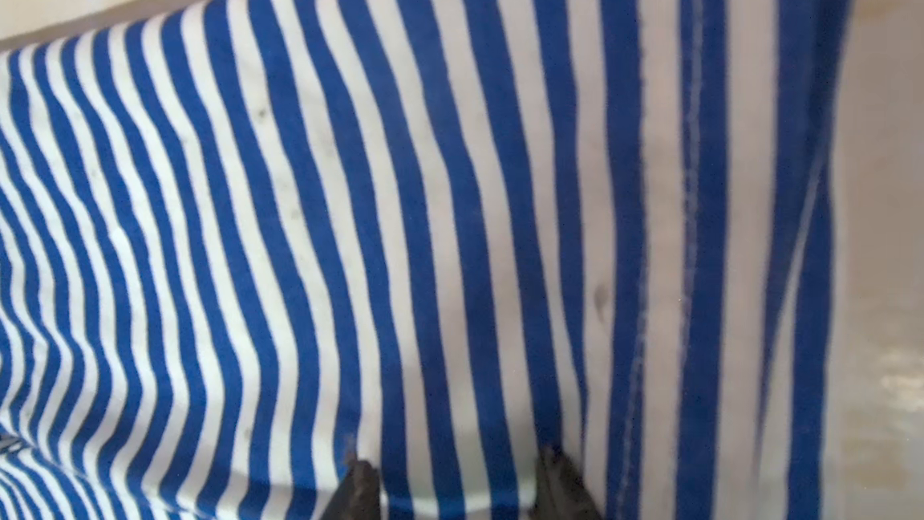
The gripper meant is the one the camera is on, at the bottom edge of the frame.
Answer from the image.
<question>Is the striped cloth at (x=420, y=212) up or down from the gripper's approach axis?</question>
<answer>up</answer>
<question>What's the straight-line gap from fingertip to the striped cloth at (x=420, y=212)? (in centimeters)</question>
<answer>4.8</answer>
